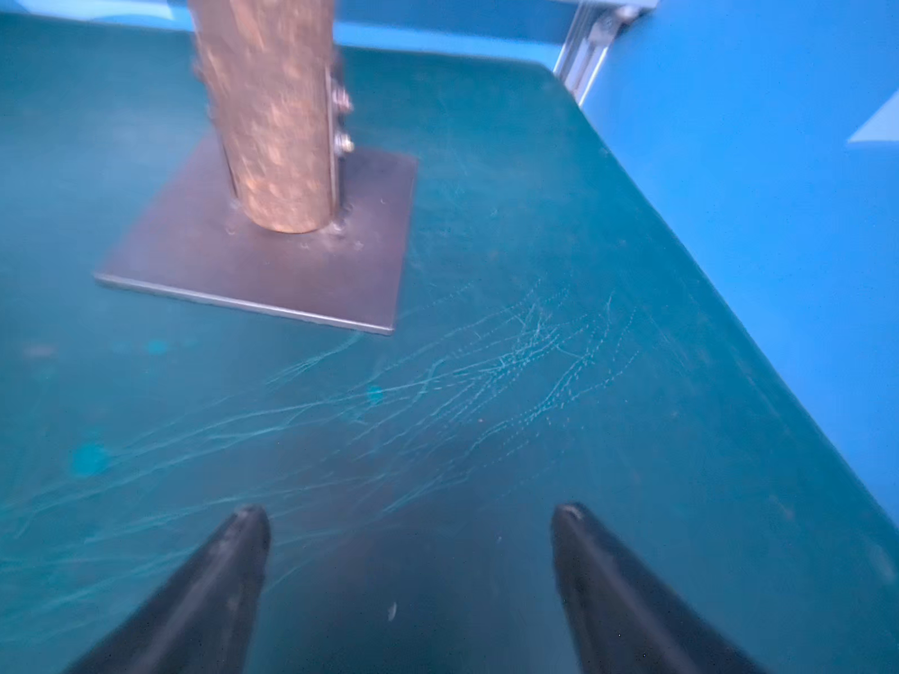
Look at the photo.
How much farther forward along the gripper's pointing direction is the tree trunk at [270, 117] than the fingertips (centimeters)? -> 12.6 cm.
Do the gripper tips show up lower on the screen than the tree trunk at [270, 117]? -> Yes.
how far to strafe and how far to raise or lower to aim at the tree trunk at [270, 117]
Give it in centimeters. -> Left 6.2 cm / up 9.2 cm.
